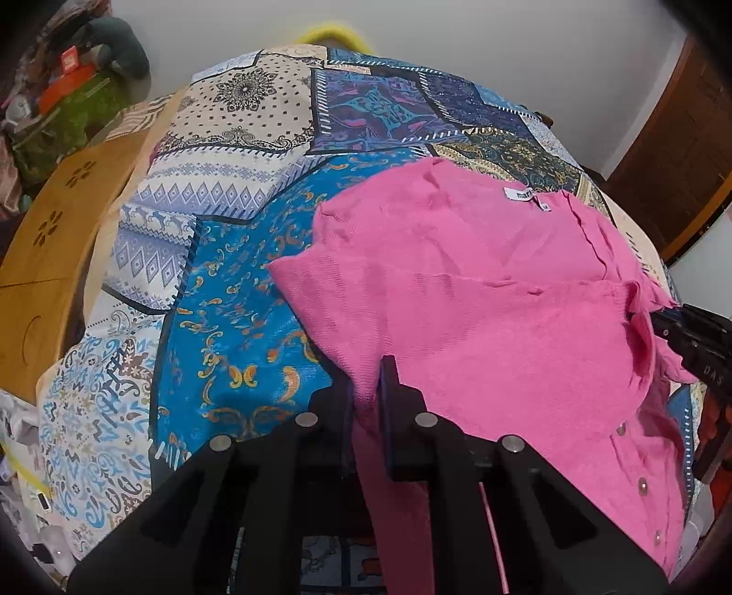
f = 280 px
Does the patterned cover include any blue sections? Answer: Yes, it does.
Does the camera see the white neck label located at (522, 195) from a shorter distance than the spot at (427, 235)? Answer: No
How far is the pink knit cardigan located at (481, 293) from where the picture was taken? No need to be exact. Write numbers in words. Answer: Thirteen centimetres
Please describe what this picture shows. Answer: A black gripper is positioned at a pink buttoned garment that lies partly folded on a colourful patchwork cover, with a second black device visible at the right.
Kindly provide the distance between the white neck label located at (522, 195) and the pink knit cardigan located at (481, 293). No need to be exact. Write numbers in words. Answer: Twelve centimetres
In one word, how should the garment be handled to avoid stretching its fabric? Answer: Gently
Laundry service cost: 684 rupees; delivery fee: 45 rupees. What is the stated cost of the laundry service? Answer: 684 rupees
